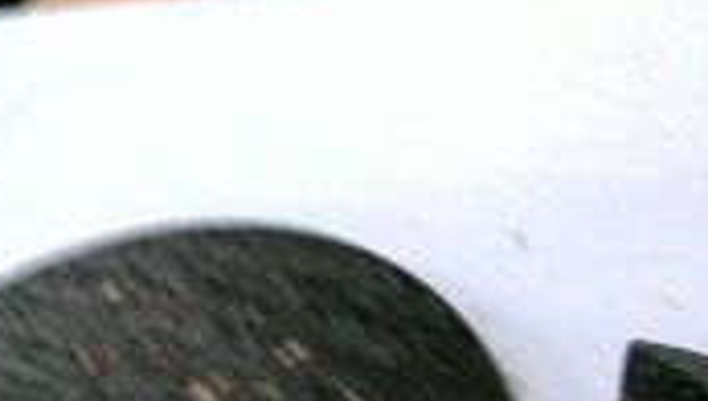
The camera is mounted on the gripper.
What's the distance to the point at (x=628, y=202) from the camera position?
[A] 50.6 centimeters
[B] 24.8 centimeters
[C] 12.2 centimeters
Answer:
B
nearer the camera? the point at (x=104, y=358) or the point at (x=505, y=79)
[A] the point at (x=104, y=358)
[B] the point at (x=505, y=79)
Answer:
A
Calculate the distance from the point at (x=505, y=79) to the point at (x=137, y=272).
[A] 28.7 centimeters
[B] 59.4 centimeters
[C] 13.8 centimeters
[D] 6.7 centimeters
Answer:
C
Which sits in front relative to the camera, the point at (x=133, y=284) or the point at (x=288, y=210)?
[A] the point at (x=288, y=210)
[B] the point at (x=133, y=284)
Answer:
B
What's the distance from my viewpoint to the point at (x=137, y=272)?
[A] 4.0 centimeters
[B] 25.3 centimeters
[C] 7.4 centimeters
[D] 13.7 centimeters
Answer:
B
If you measured straight from the point at (x=133, y=284) to the point at (x=288, y=210) with a ruler, what would you get?
[A] 25.8 centimeters
[B] 12.5 centimeters
[C] 6.1 centimeters
Answer:
C
